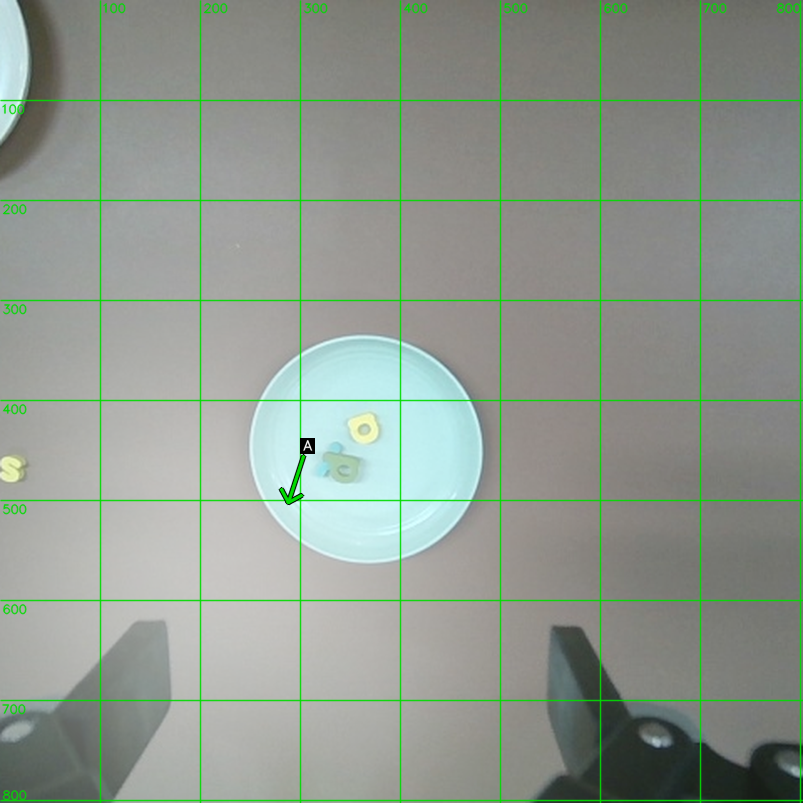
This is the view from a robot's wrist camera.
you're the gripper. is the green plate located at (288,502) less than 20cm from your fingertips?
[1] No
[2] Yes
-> [1]
